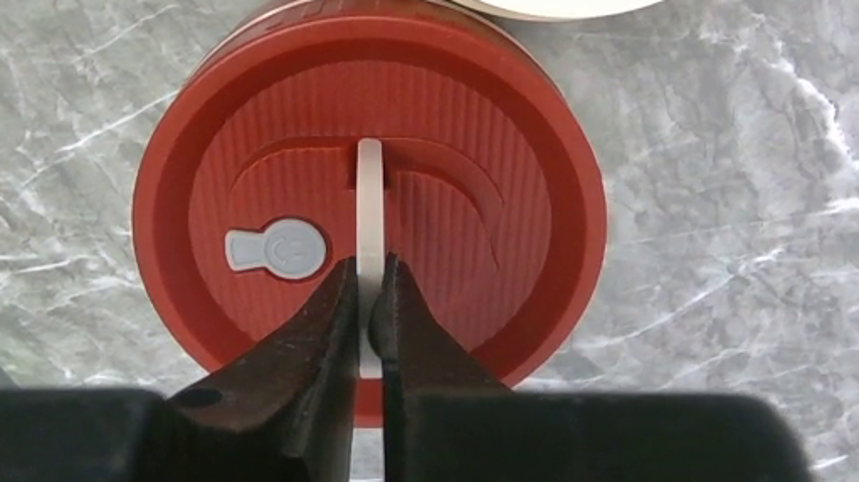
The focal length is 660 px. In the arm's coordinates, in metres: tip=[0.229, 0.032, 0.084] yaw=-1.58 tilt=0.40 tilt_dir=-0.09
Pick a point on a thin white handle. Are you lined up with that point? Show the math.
Thin white handle: at (368, 190)
Spot straight below the gripper: (370, 274)
Error right in the picture ≈ 0.000 m
Error up in the picture ≈ 0.018 m
Picture right, in the arm's axes = (cos(yaw), sin(yaw)) = (cos(-1.58), sin(-1.58)) = (-0.009, -1.000)
Picture up, in the arm's axes = (-sin(yaw), cos(yaw)) = (1.000, -0.009)
Move = error right * picture right + error up * picture up = 0.000 * (-0.009, -1.000) + 0.018 * (1.000, -0.009) = (0.018, 0.000) m
New position = tip + move = (0.229, 0.032) + (0.018, 0.000) = (0.247, 0.032) m
Distance to move = sqrt(0.018^2 + 0.000^2) = 0.018 m
Lined up (within 0.02 m)? 0.018 < 0.02, so yes
